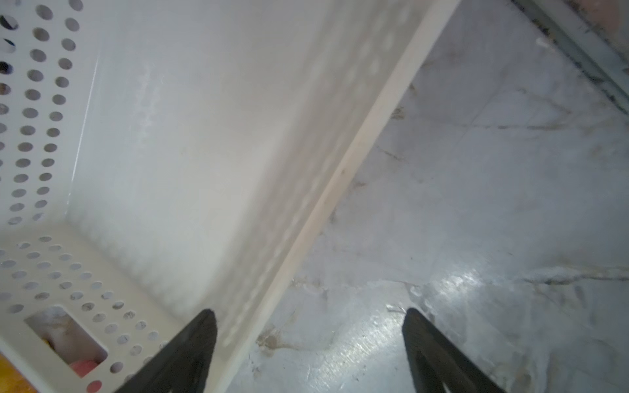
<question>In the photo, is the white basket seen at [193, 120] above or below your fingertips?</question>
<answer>The white basket seen at [193, 120] appears above the fingertips in the photo.</answer>
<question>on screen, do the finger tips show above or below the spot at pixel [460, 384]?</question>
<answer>In the photo, the finger tips are above the spot at pixel [460, 384].</answer>
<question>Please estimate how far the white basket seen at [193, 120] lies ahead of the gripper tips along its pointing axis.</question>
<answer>That'd be 12.8 centimeters.</answer>
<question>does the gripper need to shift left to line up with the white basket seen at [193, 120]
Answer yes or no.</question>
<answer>yes</answer>
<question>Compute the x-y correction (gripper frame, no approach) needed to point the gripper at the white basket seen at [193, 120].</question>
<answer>Move the gripper 9.9 centimeters to the left and 5.7 centimeters up.</answer>
